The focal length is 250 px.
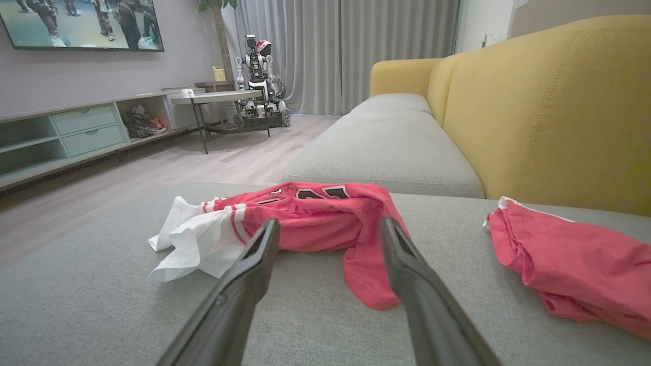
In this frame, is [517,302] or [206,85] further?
[206,85]

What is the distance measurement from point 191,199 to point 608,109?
0.758 metres

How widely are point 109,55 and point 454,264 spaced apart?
9.344 feet

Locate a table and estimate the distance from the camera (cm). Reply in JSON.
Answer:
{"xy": [218, 96], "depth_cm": 191.6}

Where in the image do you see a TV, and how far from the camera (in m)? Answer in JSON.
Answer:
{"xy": [82, 23], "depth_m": 1.778}

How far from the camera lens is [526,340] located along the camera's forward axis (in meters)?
0.200

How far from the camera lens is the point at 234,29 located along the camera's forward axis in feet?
10.942

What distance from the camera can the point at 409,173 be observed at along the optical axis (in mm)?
635

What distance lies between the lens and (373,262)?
0.240 metres

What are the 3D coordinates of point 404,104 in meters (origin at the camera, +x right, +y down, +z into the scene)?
(0.521, -0.517, 1.678)

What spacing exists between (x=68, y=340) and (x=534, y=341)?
42.4cm

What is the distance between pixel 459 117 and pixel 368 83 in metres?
2.609

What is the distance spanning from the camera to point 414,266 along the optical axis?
0.082 metres

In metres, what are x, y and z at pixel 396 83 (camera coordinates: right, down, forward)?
(0.706, -0.984, 2.517)

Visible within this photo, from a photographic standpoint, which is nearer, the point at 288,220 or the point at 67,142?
the point at 288,220

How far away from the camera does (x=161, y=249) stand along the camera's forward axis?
0.340 meters

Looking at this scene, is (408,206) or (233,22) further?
(233,22)

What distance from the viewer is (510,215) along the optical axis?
0.287 metres

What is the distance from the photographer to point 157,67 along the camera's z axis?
7.979 feet
